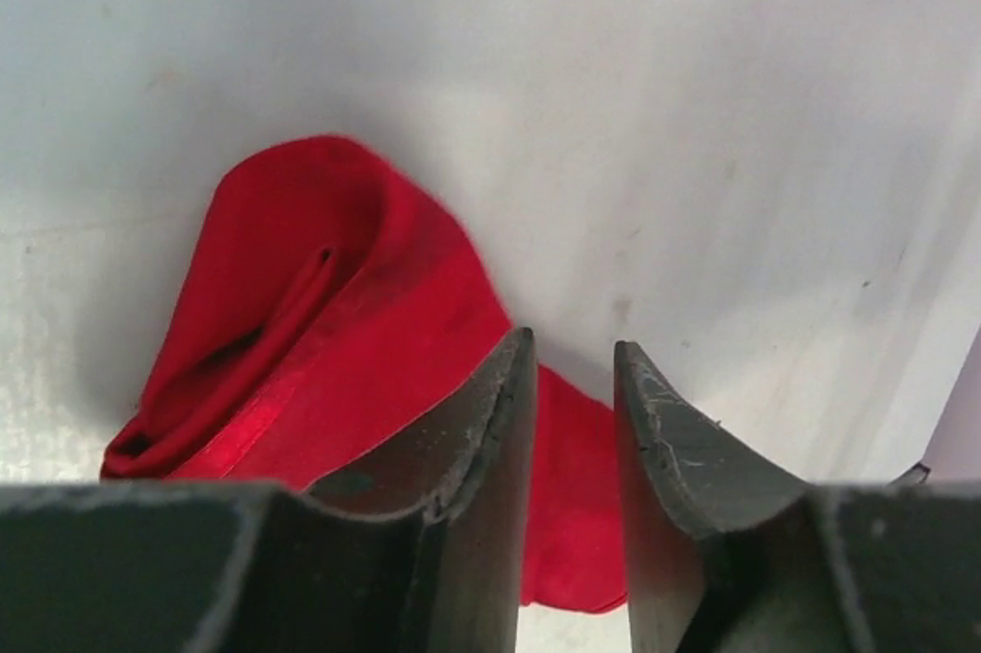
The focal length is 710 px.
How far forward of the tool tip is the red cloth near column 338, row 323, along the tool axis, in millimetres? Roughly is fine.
~15 mm.

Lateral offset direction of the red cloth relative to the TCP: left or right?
Left.

